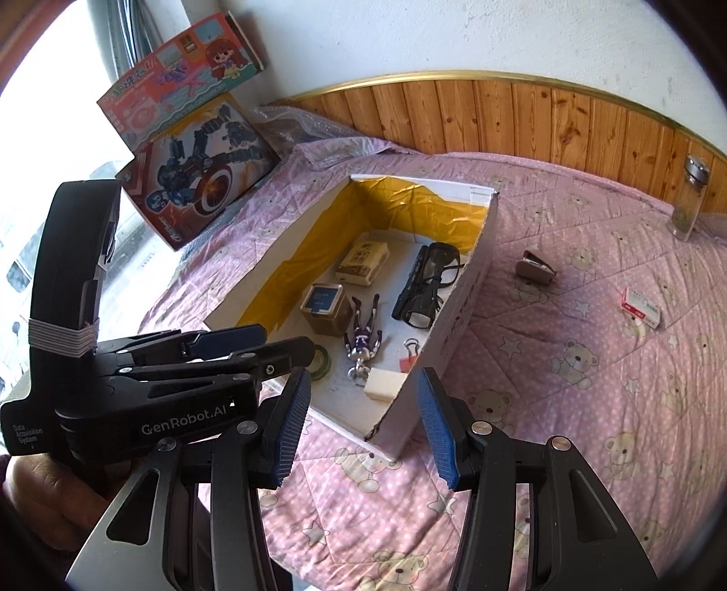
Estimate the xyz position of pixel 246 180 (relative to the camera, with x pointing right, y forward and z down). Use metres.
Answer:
(-0.350, 0.758, -0.372)

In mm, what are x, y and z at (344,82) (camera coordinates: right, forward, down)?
(-44, 613, -614)

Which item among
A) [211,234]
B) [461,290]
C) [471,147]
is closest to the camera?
[461,290]

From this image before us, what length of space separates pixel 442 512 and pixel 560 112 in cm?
72.2

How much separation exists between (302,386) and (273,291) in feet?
0.87

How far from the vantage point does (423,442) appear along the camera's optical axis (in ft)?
0.82

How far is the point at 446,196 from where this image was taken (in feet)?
1.11

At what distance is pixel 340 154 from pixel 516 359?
695 mm

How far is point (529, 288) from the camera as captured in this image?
0.33 m

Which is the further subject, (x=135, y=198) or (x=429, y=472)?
(x=135, y=198)

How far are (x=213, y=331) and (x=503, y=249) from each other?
0.40 meters

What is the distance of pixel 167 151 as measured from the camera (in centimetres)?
57.9

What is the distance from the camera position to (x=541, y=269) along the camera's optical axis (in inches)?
12.56

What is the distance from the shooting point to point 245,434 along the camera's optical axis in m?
0.07

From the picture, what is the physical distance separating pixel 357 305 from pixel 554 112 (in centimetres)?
59.2

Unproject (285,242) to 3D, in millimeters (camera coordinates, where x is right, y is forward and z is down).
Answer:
(-96, 348, -76)

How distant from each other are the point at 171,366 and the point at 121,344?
7.2cm

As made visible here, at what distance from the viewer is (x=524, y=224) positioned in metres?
0.41

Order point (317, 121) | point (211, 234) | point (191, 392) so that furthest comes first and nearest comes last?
point (317, 121) > point (211, 234) > point (191, 392)

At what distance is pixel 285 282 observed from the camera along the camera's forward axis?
1.200 feet

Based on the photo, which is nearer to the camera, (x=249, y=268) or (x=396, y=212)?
(x=396, y=212)

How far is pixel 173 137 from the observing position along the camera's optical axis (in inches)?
22.77
